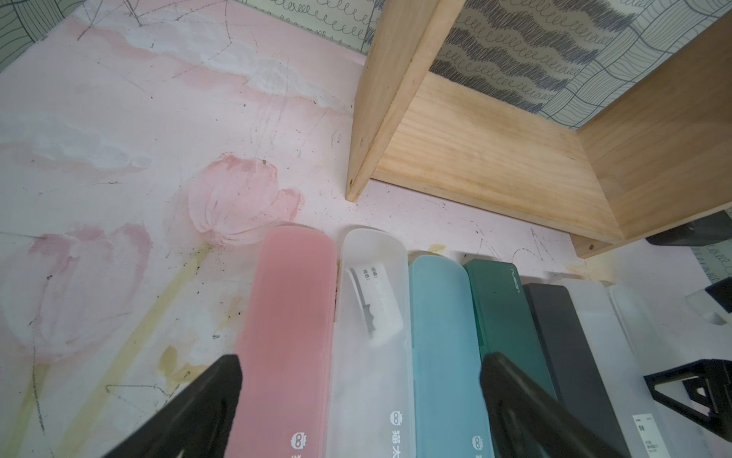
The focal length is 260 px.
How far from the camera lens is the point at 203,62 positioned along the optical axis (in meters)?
0.339

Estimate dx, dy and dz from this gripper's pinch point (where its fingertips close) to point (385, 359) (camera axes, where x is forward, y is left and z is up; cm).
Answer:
(14.1, -2.3, -6.7)

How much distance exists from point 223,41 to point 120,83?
146 mm

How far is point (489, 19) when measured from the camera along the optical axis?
1.454 feet

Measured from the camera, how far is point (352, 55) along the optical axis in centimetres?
45.4

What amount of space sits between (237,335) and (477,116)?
15.34 inches

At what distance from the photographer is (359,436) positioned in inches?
7.98

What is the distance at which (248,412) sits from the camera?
0.624 feet

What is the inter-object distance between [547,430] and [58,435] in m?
0.275

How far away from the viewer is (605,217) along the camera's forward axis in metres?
0.364

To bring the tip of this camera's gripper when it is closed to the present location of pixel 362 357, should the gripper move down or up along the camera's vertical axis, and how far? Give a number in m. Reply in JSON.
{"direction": "down", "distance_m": 0.063}

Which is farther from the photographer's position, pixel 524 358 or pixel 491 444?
pixel 524 358

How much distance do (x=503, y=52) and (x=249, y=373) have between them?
61.3 cm

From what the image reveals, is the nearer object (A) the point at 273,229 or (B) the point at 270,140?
(A) the point at 273,229

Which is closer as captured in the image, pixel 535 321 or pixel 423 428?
pixel 423 428

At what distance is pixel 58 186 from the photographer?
226mm

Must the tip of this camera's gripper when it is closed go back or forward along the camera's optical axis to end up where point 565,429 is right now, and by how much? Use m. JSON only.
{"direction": "back", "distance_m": 0.034}

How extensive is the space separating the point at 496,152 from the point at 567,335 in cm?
22.5

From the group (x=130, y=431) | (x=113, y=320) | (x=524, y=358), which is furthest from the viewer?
(x=524, y=358)

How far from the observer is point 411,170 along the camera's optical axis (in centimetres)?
28.1

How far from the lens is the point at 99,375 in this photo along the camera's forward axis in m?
0.183

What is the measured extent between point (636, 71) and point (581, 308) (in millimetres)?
463

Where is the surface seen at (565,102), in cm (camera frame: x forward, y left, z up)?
(55.5, -44.3, 24.5)

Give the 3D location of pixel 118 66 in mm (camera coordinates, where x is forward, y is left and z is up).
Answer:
(296, 281, 169)

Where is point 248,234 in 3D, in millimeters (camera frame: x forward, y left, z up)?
(261, 114, -11)

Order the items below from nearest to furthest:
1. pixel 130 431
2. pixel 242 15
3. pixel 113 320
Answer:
pixel 130 431 → pixel 113 320 → pixel 242 15

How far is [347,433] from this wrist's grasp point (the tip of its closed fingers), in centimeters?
15.0
